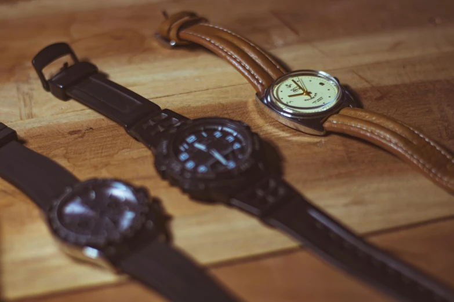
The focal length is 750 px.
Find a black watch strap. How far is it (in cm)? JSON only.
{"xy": [105, 96], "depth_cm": 33.4}
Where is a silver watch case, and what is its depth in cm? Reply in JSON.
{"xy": [304, 118], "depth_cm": 32.0}
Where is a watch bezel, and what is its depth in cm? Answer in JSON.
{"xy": [196, 180], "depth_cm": 28.7}
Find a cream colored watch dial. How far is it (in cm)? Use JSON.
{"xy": [305, 92], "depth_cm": 32.9}
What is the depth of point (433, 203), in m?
0.291
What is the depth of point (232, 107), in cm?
33.9
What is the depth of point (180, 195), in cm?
29.9
